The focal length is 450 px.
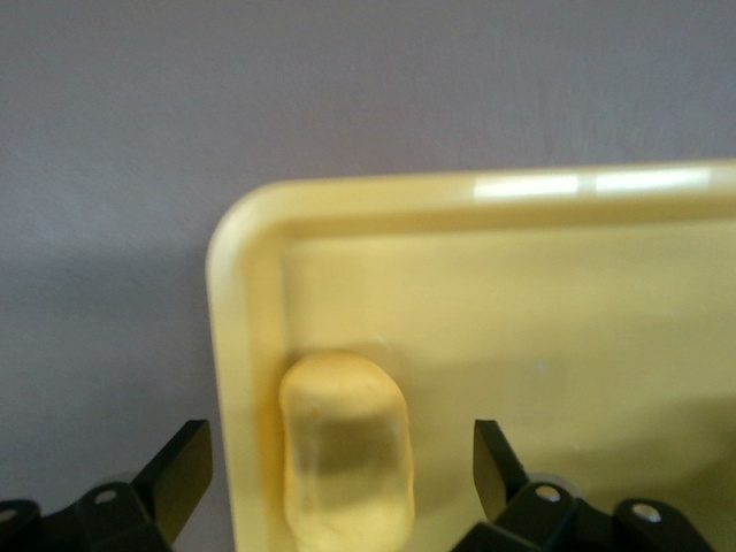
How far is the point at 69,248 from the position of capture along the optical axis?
22.0 centimetres

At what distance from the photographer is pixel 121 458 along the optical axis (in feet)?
0.763

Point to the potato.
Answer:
[345,450]

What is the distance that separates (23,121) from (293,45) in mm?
135

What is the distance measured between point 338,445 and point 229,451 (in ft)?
0.188

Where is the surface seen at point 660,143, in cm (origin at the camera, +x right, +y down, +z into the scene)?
(13.8, -6.6, 21.0)

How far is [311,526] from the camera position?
0.193m

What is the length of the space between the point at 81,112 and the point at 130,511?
193 mm

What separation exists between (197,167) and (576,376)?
213 millimetres

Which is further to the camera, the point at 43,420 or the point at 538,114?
the point at 43,420

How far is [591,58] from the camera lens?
0.206 meters

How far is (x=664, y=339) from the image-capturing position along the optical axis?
8.62 inches

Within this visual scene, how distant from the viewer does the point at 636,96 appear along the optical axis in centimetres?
20.8

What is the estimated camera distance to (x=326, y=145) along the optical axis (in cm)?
21.0

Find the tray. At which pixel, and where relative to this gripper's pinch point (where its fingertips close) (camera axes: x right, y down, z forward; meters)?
(553, 298), offset (0.100, -0.054, 0.054)

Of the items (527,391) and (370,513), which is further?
(527,391)

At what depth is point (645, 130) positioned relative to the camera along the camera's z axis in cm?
21.0

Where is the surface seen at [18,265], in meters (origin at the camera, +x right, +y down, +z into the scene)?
(-0.177, -0.008, 0.221)

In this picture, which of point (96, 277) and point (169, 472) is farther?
point (96, 277)
